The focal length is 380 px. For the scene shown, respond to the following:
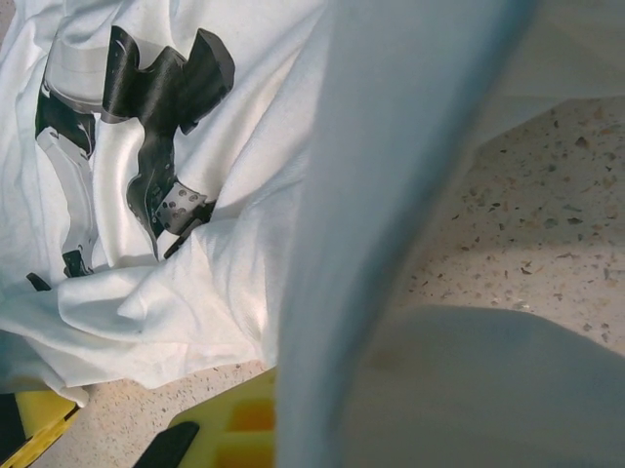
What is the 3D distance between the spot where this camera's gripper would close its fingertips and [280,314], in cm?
5.8

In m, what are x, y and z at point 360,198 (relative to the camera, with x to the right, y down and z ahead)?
(0.017, -0.014, 0.137)

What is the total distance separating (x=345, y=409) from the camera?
0.067 meters

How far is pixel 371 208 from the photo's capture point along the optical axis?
0.449 ft

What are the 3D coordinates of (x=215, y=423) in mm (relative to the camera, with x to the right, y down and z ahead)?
(-16, 31, 62)

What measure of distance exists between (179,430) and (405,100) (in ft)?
0.377

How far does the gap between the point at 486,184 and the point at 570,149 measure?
2.6cm

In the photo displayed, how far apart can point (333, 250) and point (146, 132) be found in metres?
0.117

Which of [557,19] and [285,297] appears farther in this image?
[285,297]

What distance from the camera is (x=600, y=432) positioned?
0.117m

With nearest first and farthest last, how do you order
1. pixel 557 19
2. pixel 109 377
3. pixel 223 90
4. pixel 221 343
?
pixel 557 19, pixel 223 90, pixel 221 343, pixel 109 377

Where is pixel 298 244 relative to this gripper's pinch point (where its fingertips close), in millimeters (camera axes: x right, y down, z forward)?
(-7, -32, 53)

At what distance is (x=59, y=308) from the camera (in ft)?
0.884

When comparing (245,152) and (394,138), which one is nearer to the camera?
(394,138)

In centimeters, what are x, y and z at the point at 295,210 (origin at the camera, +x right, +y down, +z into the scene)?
(-0.7, -1.1, 14.6)

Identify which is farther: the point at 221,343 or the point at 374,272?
the point at 221,343

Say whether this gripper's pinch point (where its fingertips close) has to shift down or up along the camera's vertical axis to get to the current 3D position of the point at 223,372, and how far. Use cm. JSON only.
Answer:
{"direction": "down", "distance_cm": 4.6}

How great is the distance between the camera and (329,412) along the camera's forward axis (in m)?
0.066

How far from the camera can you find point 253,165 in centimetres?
15.4

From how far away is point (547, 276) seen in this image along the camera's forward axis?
0.126 meters

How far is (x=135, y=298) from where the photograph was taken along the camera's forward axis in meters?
0.222

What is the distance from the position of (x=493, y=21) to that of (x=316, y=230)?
0.087 meters

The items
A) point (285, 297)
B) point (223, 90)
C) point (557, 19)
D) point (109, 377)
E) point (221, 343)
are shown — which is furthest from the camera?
point (109, 377)

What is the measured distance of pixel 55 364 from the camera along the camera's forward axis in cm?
29.5

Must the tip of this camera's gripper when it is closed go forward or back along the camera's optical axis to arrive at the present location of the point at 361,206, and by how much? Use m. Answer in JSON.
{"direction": "forward", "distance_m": 0.044}

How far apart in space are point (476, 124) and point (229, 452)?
0.400 feet

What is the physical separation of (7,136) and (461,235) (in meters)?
0.378
